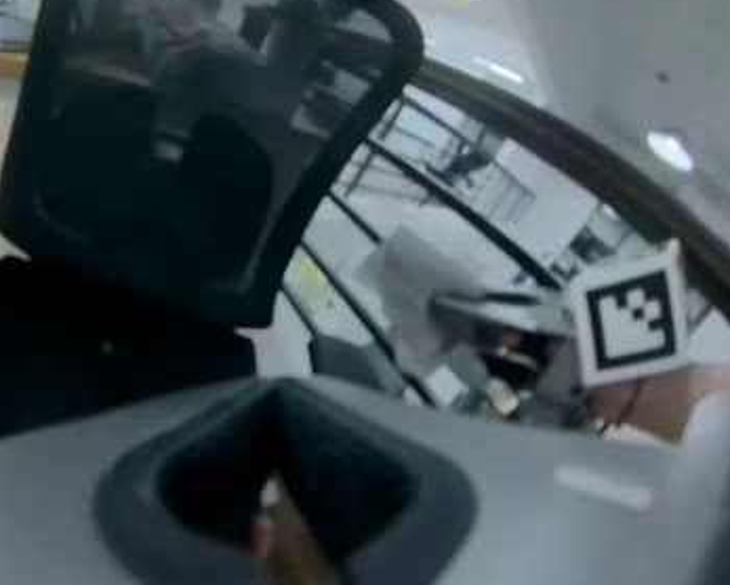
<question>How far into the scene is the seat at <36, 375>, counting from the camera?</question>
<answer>10.1 in</answer>
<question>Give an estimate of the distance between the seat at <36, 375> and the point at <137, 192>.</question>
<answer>10.8 in</answer>
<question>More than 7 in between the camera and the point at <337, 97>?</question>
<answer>Yes</answer>
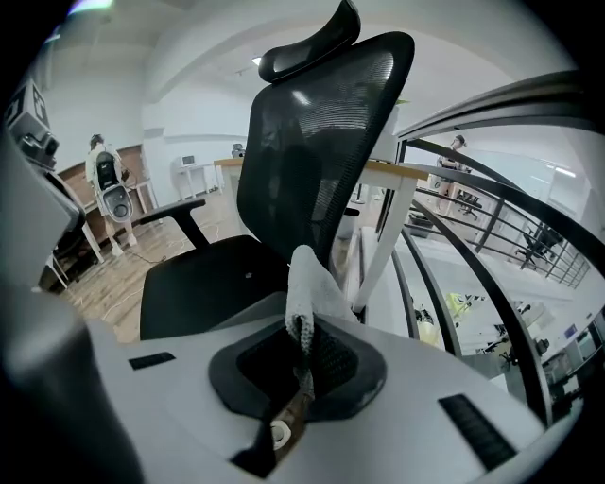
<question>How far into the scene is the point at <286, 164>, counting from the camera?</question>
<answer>11.6 in</answer>
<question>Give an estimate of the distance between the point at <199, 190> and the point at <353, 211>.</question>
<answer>140.2 in</answer>
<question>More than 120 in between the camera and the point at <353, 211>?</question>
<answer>No</answer>
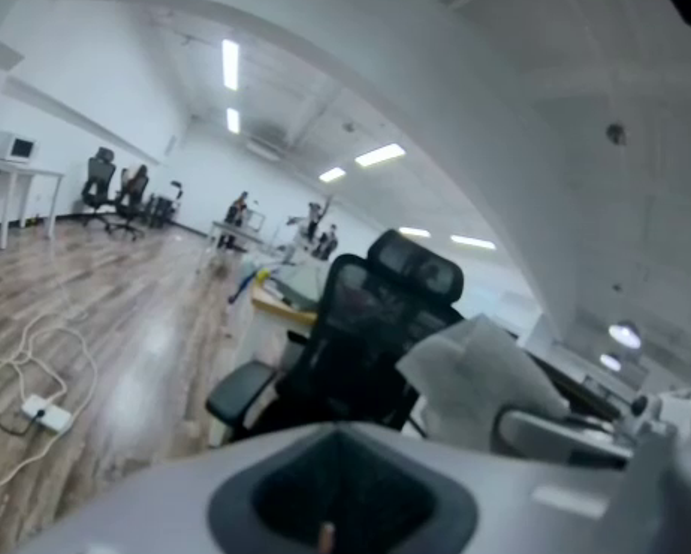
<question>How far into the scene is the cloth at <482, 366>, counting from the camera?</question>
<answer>5.4 in</answer>
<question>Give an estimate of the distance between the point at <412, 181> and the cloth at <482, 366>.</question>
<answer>191.0 in</answer>
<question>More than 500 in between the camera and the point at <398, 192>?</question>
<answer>No</answer>
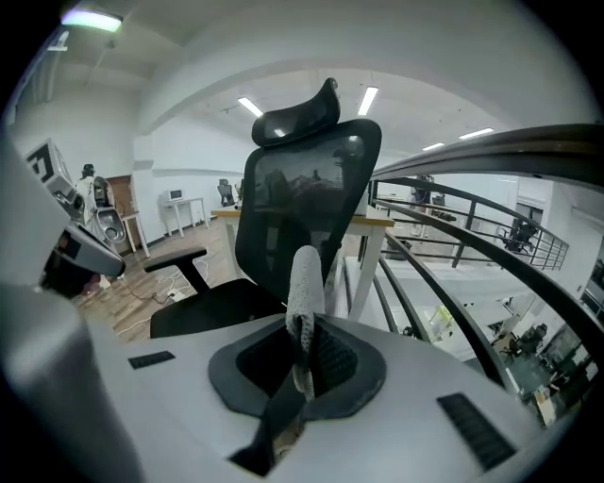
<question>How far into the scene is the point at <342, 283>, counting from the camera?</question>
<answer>51.2 in</answer>
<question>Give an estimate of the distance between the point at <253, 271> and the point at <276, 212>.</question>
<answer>10.2 in</answer>
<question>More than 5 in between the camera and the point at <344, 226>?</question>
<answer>Yes</answer>
